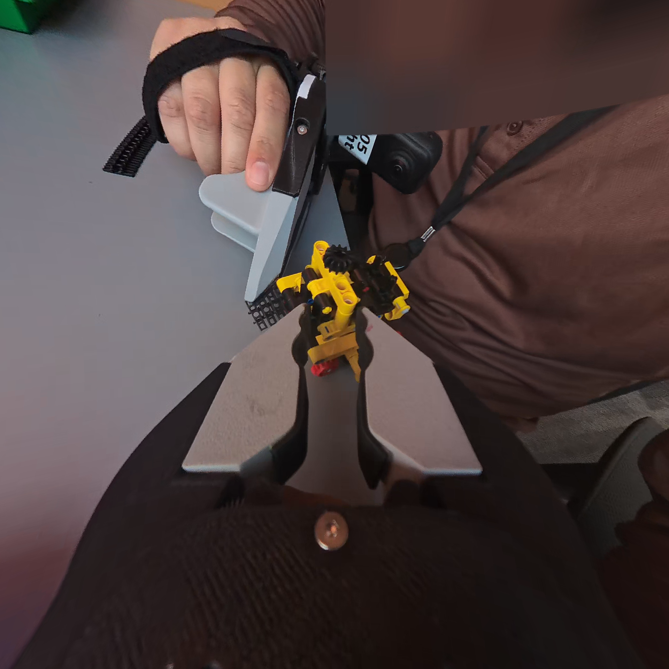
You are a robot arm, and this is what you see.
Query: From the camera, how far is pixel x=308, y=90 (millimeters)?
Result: Roughly 164 mm from the viewpoint.
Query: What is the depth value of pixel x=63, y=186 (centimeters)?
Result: The camera is 20.2 cm from pixel x=63, y=186.
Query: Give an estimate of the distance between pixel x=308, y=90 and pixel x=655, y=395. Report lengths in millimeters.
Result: ~1801 mm
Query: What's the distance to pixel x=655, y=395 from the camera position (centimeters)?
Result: 121.4 cm from the camera.
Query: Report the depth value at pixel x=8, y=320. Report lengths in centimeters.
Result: About 15.1 cm.
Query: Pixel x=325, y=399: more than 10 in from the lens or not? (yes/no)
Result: No.
